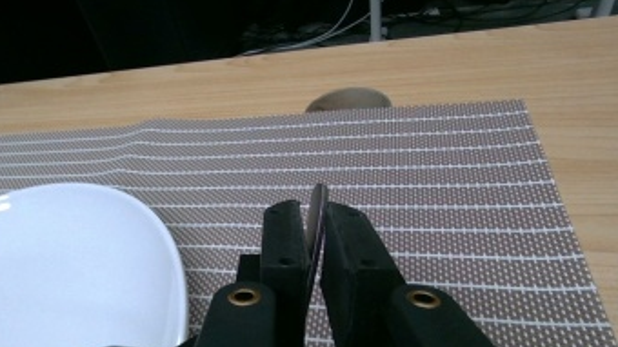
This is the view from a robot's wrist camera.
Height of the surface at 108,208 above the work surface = 0.7 inches
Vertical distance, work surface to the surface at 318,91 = 0.0 inches
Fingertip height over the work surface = 1.8 inches
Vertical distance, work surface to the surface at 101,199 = 0.7 inches
